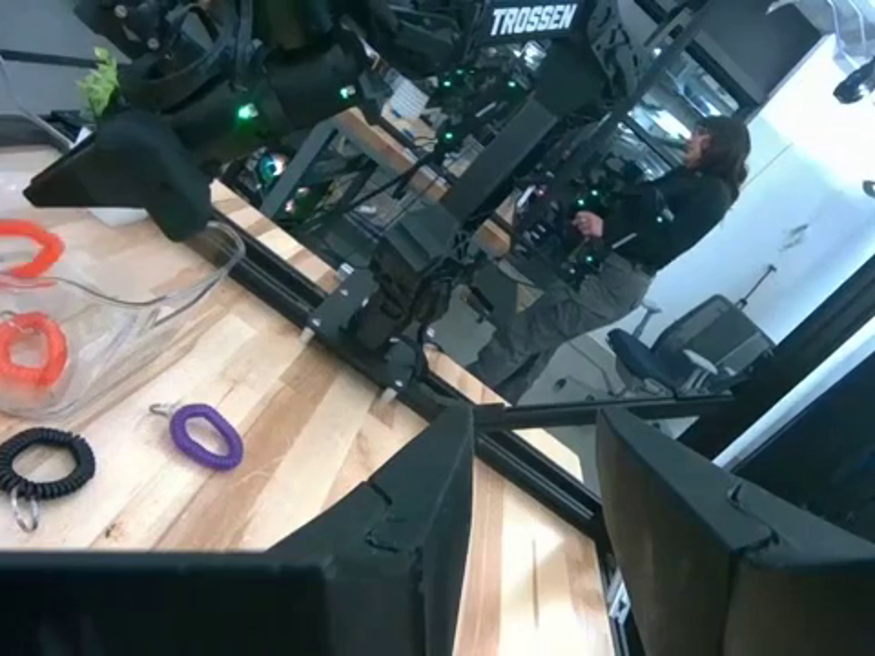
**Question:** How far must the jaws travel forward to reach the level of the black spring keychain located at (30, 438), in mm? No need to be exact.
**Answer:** About 198 mm, forward only.

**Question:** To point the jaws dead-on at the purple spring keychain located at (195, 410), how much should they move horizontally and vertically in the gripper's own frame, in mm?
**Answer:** It's 226 mm to the left and 147 mm down.

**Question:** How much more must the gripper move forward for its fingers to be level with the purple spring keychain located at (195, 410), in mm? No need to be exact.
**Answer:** 293 mm from the fingertips.

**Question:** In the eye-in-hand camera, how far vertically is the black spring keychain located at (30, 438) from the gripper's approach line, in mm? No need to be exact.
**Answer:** It's 116 mm down.

